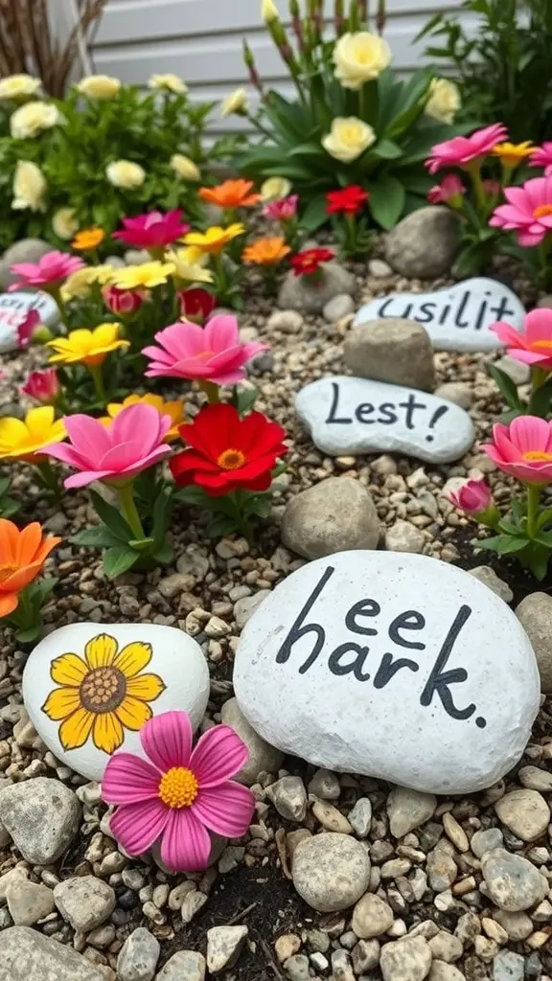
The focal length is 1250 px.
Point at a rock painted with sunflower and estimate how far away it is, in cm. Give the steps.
Location: (109, 688)
Edge pixels: (29, 713), (203, 656)
Span in pixels = √((203 − 29)² + (713 − 656)²) = 183 px
True span ≈ 9.0 cm
Depth = focal length × true span ÷ span in pixels = 1250 × 9.0 ÷ 183 = 61.5 cm
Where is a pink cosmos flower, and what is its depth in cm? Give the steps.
Location: (178, 790)
Edge pixels: (134, 854), (225, 726)
Span in pixels = √((225 − 134)² + (854 − 726)²) = 157 px
True span ≈ 7.0 cm
Depth = focal length × true span ÷ span in pixels = 1250 × 7.0 ÷ 157 = 55.7 cm
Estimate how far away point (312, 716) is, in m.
0.58
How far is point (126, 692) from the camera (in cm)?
60.7
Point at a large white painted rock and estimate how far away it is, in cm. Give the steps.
Location: (390, 672)
Edge pixels: (242, 637), (538, 707)
Span in pixels = √((538 − 242)² + (707 − 637)²) = 304 px
True span ≈ 14.2 cm
Depth = focal length × true span ÷ span in pixels = 1250 × 14.2 ÷ 304 = 58.4 cm
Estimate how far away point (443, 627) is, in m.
0.59
